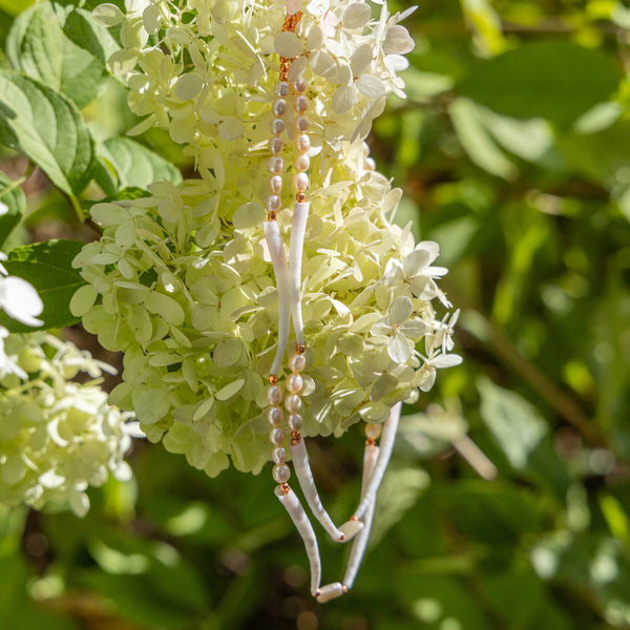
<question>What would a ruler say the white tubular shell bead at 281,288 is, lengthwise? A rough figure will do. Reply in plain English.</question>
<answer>That's around 40 millimeters.</answer>
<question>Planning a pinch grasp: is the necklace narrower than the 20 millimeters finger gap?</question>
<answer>No.</answer>
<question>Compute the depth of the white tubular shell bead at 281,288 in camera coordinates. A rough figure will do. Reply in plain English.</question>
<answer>Its depth is about 289 millimeters.</answer>
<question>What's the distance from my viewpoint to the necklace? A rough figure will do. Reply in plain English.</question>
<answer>Approximately 292 millimeters.</answer>
